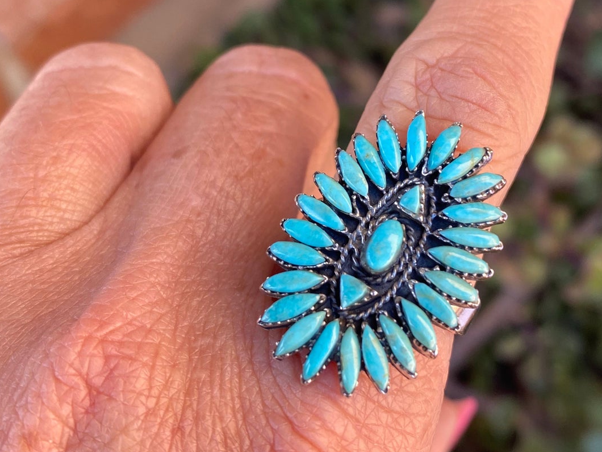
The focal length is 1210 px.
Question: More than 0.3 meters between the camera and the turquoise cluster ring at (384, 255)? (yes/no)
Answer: No

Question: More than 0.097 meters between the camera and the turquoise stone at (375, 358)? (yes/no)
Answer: Yes

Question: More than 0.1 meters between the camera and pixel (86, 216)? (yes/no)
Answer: Yes

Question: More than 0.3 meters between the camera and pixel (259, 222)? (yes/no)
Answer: No

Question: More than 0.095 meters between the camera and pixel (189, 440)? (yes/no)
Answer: Yes

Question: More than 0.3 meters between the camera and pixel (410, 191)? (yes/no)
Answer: No

